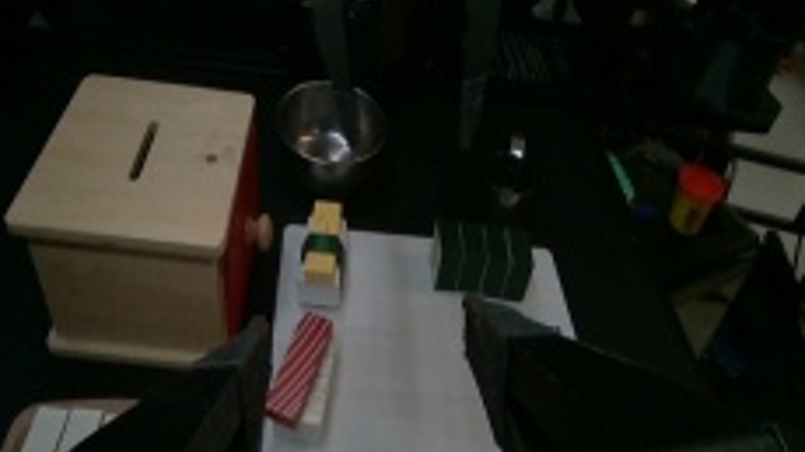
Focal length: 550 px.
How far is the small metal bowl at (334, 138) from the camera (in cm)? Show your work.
True size: about 10.8 cm
Opposite edges: (281, 136), (383, 136)
Size in pixels = 383 - 281 = 102 px
Depth = focal length * true size / size in pixels = 550 * 10.8 / 102 = 58.2 cm
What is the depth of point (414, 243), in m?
0.53
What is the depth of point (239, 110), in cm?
44.7
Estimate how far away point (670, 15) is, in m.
0.83
